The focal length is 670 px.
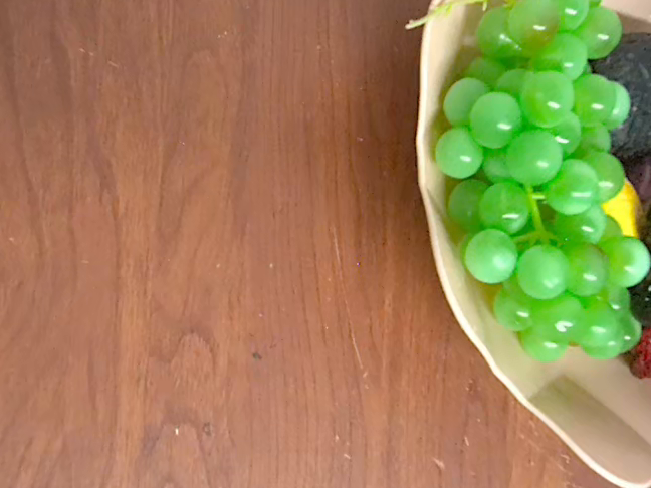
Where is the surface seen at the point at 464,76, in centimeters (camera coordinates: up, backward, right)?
(6.2, -27.2, 5.5)

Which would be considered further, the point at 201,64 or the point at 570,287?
the point at 201,64

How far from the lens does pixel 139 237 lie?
0.27 metres

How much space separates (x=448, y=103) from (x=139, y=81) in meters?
0.12

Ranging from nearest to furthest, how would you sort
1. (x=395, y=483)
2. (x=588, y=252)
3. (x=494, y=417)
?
(x=588, y=252) → (x=395, y=483) → (x=494, y=417)

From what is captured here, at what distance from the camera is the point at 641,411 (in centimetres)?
30.1

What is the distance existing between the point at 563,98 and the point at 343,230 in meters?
0.10

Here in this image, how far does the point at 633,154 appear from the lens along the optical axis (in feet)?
1.00

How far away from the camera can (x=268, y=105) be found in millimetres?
292

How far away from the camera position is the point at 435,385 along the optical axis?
0.31 metres

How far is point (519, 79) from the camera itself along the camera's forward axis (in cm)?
24.8

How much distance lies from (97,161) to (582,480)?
0.26m

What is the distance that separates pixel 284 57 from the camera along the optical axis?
0.973 ft

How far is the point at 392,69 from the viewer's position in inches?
12.39

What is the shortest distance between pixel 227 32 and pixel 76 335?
0.13 metres

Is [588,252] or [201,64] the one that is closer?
[588,252]

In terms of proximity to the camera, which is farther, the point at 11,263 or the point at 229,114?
the point at 229,114

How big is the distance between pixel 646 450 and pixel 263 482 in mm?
156

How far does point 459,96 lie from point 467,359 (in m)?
0.12

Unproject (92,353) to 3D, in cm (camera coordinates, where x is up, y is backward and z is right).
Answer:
(-3.9, -25.6, -9.0)

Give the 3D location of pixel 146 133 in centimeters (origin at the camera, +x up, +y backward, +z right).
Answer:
(4.2, -27.2, -7.3)

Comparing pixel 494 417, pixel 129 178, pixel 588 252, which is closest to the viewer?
pixel 588 252

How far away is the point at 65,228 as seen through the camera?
258 mm
